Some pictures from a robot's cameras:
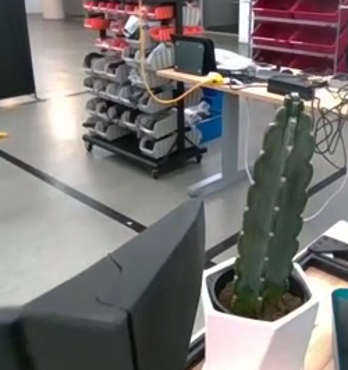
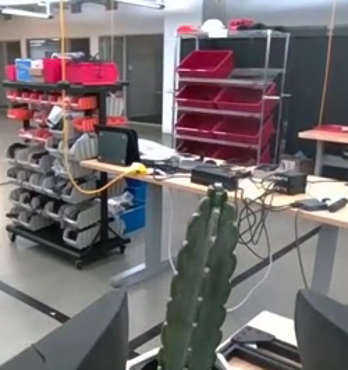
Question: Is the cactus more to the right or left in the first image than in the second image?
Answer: Right

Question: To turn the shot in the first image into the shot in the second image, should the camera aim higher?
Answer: Yes

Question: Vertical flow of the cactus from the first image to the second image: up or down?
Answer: Down

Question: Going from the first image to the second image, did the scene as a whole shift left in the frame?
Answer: Yes

